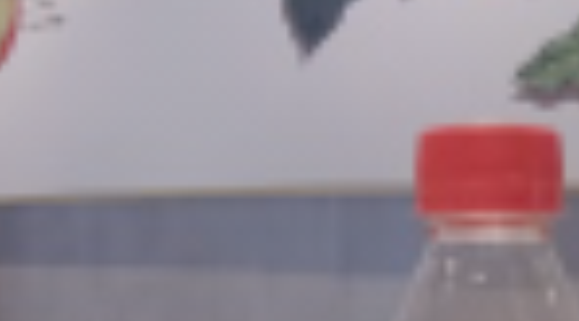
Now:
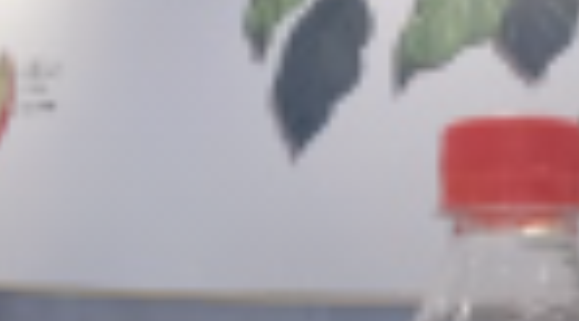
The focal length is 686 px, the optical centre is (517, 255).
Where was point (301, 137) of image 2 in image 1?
[312, 39]
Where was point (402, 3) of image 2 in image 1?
out of view
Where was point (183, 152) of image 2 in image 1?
[196, 57]
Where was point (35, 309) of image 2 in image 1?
[47, 217]
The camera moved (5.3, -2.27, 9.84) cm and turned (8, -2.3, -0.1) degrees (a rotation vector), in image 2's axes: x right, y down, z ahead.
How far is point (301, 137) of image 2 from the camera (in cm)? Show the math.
Same point in image 1: (312, 39)
Lens distortion: too large to triangulate
Depth by eye ~ 122.8 cm
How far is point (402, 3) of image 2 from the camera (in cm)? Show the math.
Same point in image 1: out of view, so can't triangulate
Depth by eye ~ 123.1 cm
